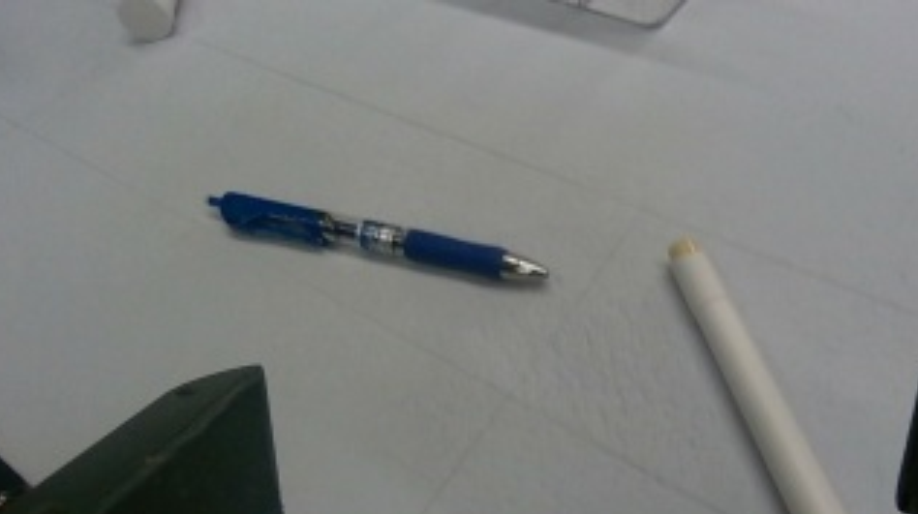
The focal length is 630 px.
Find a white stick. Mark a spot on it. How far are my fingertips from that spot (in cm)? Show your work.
Where the fingertips would meet: at (577, 384), depth ≈ 11.2 cm
White stick: at (794, 468), depth ≈ 18.2 cm
Forward = object depth - fingertip depth = 18.2 - 11.2 = 7.0 cm
Right of the fingertips ≈ 6.8 cm
Down from the fingertips ≈ 2.9 cm
Straight-line distance = √(forward² + right² + down²) = √(7.0² + 6.8² + 2.9²) = 10.2 cm
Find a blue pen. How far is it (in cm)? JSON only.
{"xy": [379, 236], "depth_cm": 23.8}
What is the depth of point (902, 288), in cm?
21.3
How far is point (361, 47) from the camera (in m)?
0.320
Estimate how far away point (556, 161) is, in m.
0.263
